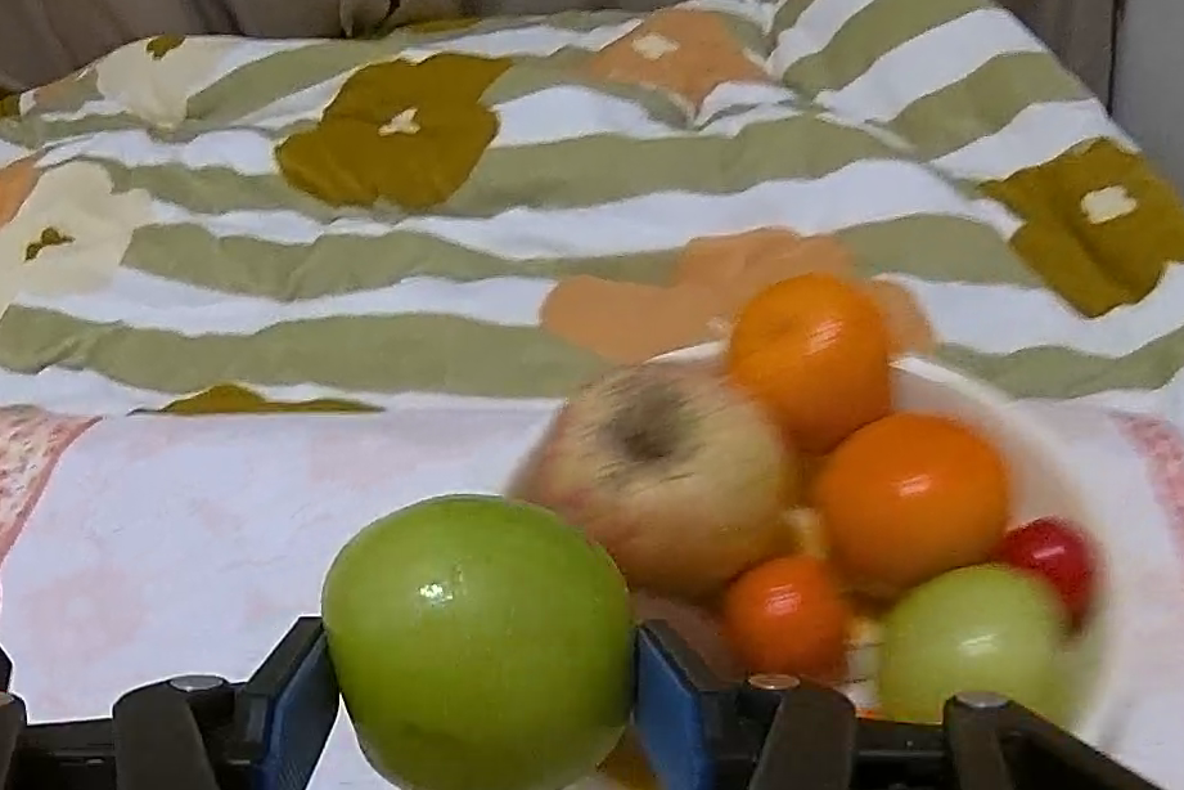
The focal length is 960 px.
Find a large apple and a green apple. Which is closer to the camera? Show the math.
Large apple: pixel (658, 458), depth ≈ 25.5 cm
Green apple: pixel (480, 627), depth ≈ 12.2 cm
Comparison: 12.2 < 25.5
Closer: green apple
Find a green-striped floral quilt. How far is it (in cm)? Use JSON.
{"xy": [487, 209], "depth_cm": 84.5}
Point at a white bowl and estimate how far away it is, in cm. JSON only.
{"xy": [1044, 486], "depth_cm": 26.7}
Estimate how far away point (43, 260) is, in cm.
91.8
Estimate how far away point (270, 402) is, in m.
0.705
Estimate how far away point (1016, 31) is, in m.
0.844
